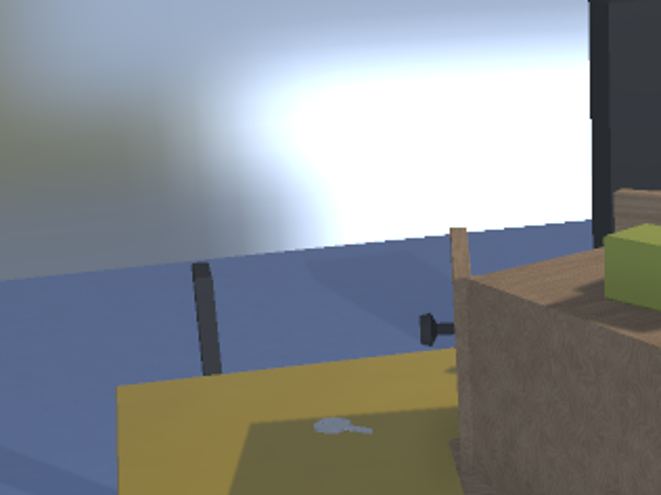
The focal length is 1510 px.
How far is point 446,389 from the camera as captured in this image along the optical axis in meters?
1.33

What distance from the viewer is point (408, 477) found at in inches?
45.06

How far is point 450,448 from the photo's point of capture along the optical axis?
1194 mm

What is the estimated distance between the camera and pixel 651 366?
923mm
